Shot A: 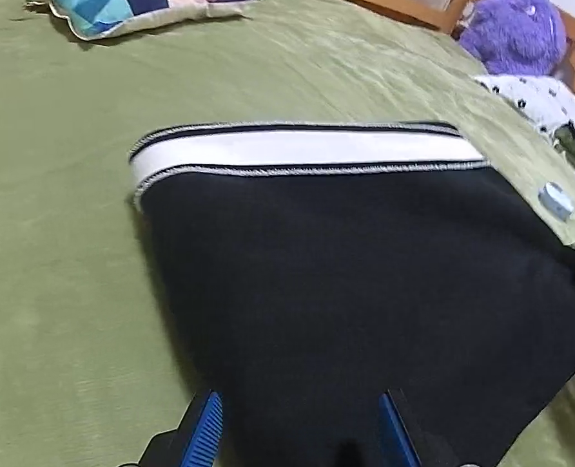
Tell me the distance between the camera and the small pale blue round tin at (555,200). About 51.7 cm
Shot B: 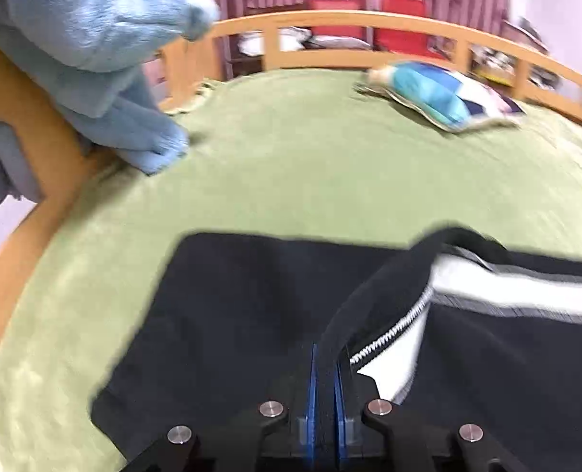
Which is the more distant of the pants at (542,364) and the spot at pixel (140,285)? The spot at pixel (140,285)
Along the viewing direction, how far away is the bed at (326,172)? About 39.6 cm
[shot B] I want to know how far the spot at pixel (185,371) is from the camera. About 17.6 cm
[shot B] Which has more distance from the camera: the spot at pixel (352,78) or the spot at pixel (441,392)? The spot at pixel (352,78)
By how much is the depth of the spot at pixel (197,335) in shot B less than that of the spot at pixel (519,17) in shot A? 83.9 cm
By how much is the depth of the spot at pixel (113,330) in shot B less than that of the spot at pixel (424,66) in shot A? 64.2 cm
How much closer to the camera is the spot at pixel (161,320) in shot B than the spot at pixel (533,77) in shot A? 81.0 cm
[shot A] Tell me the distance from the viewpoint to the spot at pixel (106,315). About 20.7 cm
